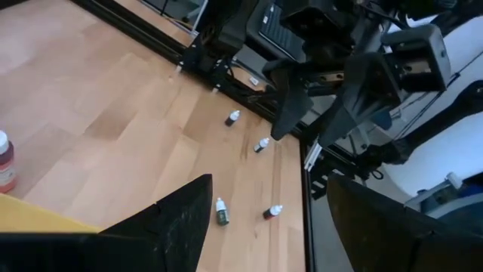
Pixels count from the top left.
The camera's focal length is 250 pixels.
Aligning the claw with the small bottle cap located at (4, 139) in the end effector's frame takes 255 millimetres to the left and 30 millimetres down.
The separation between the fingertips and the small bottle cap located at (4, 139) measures 290 millimetres.
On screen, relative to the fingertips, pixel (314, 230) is lower.
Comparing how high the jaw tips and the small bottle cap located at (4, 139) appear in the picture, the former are lower.
